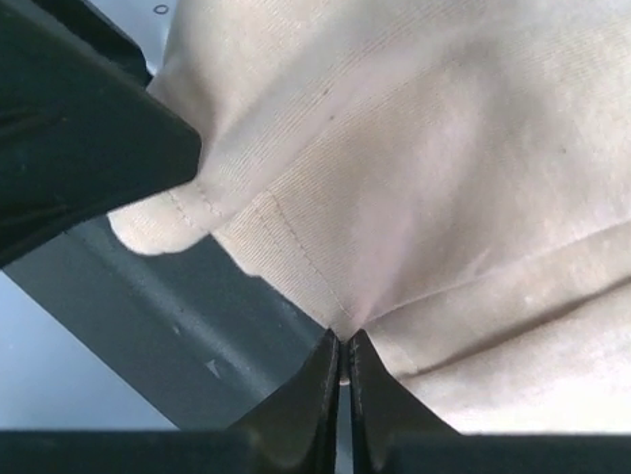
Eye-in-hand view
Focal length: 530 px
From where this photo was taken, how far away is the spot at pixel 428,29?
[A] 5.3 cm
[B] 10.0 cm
[B]
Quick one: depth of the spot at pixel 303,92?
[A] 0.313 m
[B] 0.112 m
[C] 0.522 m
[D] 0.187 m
[B]
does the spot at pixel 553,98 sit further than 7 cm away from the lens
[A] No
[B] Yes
[B]
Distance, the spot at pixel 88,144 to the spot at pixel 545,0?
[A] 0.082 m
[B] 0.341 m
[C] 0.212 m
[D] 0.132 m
[A]
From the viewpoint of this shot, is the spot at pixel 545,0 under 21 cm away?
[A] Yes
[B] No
[A]
